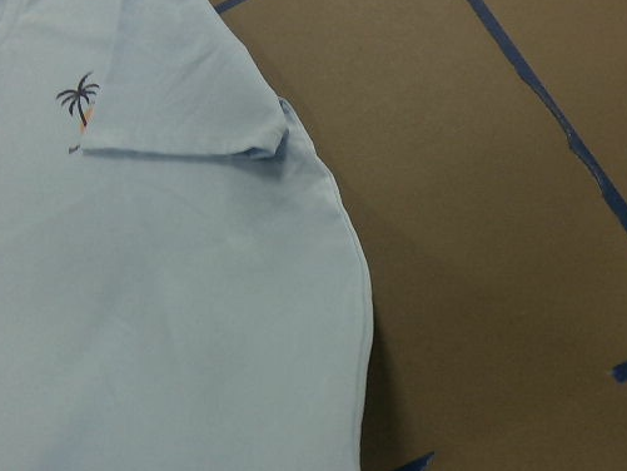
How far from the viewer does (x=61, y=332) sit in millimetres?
382

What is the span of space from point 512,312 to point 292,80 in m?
0.243

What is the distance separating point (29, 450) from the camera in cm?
36.0

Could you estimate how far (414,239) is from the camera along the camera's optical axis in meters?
0.396

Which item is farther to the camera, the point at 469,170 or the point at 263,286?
the point at 469,170

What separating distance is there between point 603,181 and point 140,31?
375 mm

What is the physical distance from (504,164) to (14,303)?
0.351m

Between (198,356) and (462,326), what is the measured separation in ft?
0.549

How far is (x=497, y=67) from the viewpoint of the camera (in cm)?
42.3

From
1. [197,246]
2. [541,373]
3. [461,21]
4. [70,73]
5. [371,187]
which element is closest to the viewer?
[541,373]

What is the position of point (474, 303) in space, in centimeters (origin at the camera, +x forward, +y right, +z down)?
(37.3, 10.5, 4.4)

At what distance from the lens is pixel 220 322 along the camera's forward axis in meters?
0.362

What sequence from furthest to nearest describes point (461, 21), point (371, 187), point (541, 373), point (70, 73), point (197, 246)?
point (70, 73)
point (461, 21)
point (371, 187)
point (197, 246)
point (541, 373)

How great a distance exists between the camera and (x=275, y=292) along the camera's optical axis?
0.367 m

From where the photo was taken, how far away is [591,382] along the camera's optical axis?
0.342 m

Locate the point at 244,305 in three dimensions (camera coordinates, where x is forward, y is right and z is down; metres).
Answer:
(0.366, -0.043, 0.044)

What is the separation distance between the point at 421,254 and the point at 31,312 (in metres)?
0.266

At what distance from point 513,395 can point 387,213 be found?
14.5cm

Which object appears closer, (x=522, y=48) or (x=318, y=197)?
(x=318, y=197)

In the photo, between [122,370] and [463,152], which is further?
[463,152]

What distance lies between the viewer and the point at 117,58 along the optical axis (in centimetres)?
47.9

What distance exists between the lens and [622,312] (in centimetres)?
35.1

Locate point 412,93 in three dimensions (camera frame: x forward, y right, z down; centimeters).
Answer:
(43.3, 7.4, -10.6)
